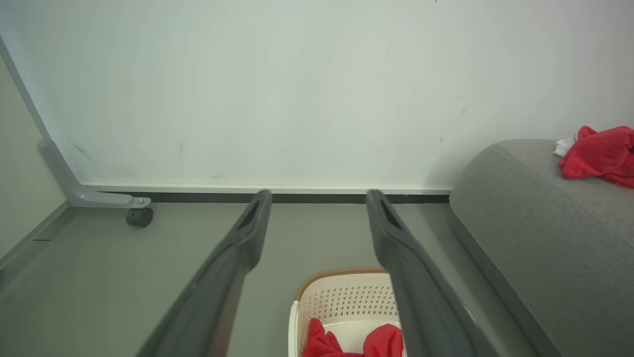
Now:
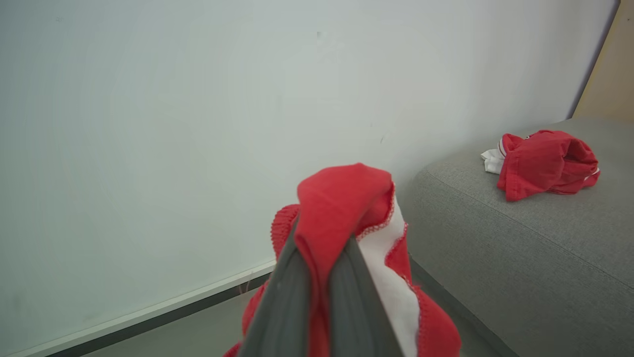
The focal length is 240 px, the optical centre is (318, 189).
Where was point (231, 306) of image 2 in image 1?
[302, 210]
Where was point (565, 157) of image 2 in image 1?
[630, 150]
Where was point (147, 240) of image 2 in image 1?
[265, 138]
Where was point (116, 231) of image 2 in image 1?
[249, 125]
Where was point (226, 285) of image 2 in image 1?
[303, 193]
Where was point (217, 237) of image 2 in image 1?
[309, 153]
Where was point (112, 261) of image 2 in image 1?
[240, 146]
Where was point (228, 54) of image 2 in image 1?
[360, 10]
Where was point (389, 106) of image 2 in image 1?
[479, 80]
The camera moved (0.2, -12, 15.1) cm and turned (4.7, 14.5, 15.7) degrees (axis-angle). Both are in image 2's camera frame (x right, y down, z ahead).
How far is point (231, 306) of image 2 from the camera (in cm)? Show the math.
In image 1: (302, 210)
Lens distortion: small
Without the rotation = (302, 210) rotated by (-4.7, -14.5, -15.7) degrees = (248, 244)
Parallax in y = 244 - 306 = -62 px
Pixels from centre = 244 - 189 = 55 px
Depth = (focal length * move down - pixels from centre * move ahead) / parallax = (240 * (-12) - 55 * 15.1) / (-62) = (-2880 - 830.5) / (-62) = -3710.5 / (-62) = 59.8 cm
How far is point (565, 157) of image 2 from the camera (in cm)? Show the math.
In image 1: (630, 150)
Lens distortion: too large to triangulate
Depth by eye ~ 39.7 cm
